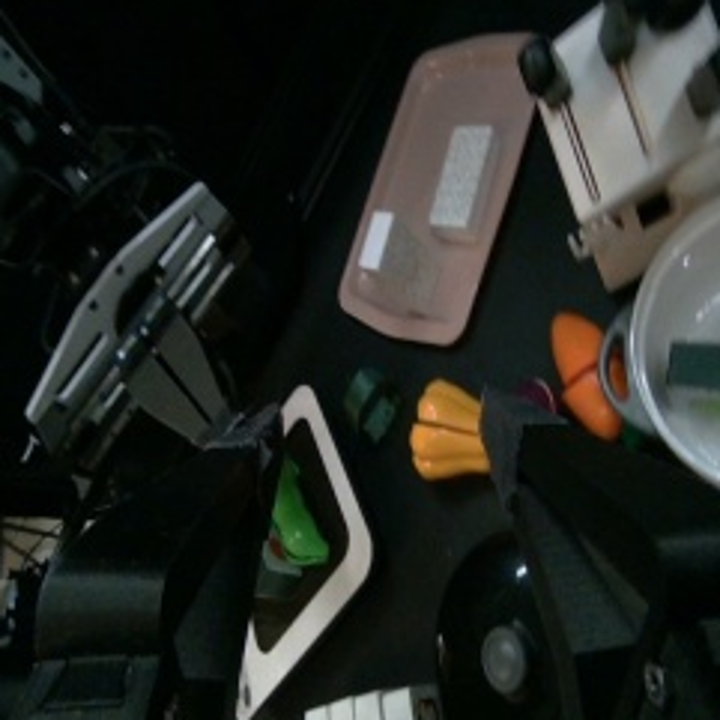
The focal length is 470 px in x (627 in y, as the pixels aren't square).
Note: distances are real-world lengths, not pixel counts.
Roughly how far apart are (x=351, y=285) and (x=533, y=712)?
0.31 m

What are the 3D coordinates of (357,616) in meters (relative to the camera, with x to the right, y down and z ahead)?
(-0.002, 0.153, 0.370)

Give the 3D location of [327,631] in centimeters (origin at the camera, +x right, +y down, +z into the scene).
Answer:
(-2.5, 15.4, 35.2)

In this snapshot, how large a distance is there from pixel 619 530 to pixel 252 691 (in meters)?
0.37

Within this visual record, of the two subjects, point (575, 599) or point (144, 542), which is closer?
point (144, 542)

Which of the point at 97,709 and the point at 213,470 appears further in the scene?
the point at 213,470

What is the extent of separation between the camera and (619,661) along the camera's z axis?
99mm

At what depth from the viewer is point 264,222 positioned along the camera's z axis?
520 mm

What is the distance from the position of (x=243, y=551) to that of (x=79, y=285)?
22.6 centimetres

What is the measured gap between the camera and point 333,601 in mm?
350

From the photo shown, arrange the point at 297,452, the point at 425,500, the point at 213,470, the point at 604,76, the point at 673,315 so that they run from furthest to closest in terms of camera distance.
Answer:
the point at 297,452, the point at 425,500, the point at 673,315, the point at 604,76, the point at 213,470

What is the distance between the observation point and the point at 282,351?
0.52 meters

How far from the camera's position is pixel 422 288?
0.40 metres

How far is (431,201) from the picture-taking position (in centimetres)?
43.7

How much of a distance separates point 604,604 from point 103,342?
0.915 ft

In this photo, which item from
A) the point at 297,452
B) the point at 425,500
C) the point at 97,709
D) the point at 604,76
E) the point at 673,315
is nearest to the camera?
the point at 97,709

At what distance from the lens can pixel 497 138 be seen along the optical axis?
39.7 centimetres

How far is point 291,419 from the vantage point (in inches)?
17.12

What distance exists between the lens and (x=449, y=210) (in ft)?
1.28

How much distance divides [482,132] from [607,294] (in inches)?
5.83

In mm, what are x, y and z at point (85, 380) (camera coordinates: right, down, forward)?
(-165, 9, 280)

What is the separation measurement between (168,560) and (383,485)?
1.062 ft
